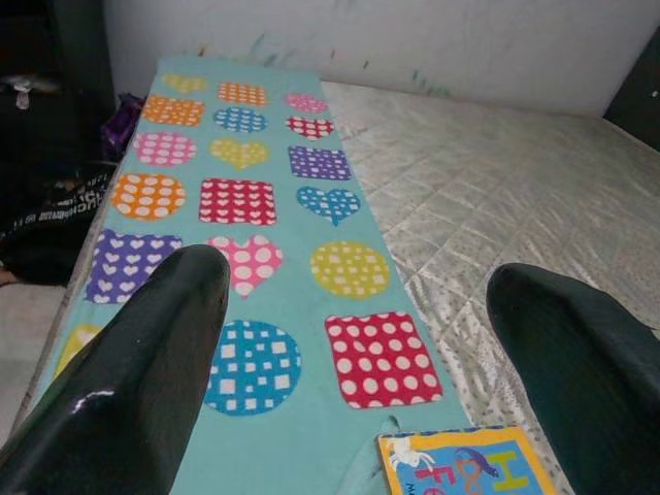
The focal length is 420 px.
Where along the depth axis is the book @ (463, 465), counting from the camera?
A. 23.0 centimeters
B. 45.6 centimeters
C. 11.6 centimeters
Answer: B. 45.6 centimeters
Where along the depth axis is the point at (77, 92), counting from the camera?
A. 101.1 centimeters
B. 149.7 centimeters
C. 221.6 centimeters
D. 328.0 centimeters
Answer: A. 101.1 centimeters
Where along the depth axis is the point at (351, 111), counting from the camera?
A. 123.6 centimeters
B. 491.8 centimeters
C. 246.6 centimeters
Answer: A. 123.6 centimeters
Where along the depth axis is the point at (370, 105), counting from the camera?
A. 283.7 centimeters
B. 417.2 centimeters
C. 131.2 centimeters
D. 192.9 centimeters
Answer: C. 131.2 centimeters
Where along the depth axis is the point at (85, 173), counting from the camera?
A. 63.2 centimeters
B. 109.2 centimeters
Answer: B. 109.2 centimeters
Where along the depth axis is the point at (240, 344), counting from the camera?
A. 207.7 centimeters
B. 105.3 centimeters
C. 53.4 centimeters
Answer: C. 53.4 centimeters
